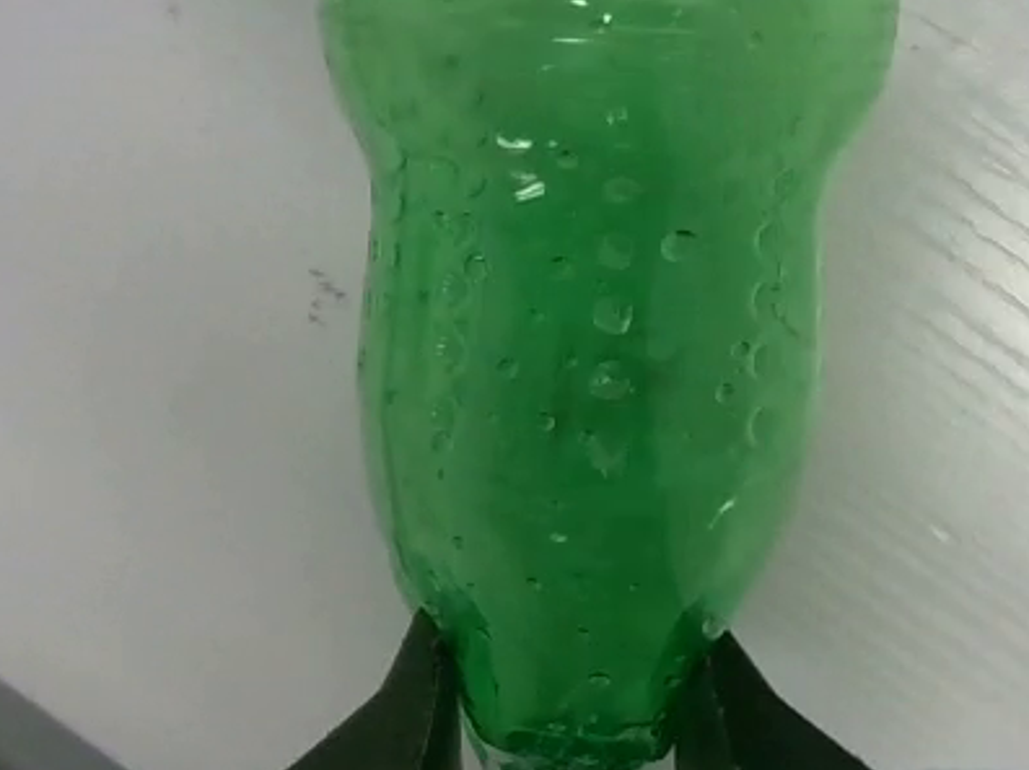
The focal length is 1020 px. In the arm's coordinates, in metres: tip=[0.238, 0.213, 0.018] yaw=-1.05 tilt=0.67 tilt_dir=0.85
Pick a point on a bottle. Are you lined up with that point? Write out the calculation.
Bottle: at (610, 55)
Going straight down, the gripper lands at: (576, 636)
Error right in the picture ≈ 0.012 m
Error up in the picture ≈ 0.074 m
Picture right, in the arm's axes = (cos(yaw), sin(yaw)) = (cos(-1.05), sin(-1.05)) = (0.498, -0.867)
Picture up, in the arm's axes = (-sin(yaw), cos(yaw)) = (0.867, 0.498)
Move = error right × picture right + error up × picture up = 0.012 × (0.498, -0.867) + 0.074 × (0.867, 0.498) = (0.070, 0.026) m
Target = tip + move = (0.238, 0.213) + (0.070, 0.026) = (0.308, 0.239) m
Length of the move = √(0.070² + 0.026²) = 0.075 m
Lined up (within 0.02 m)? 0.075 ≥ 0.02, so no
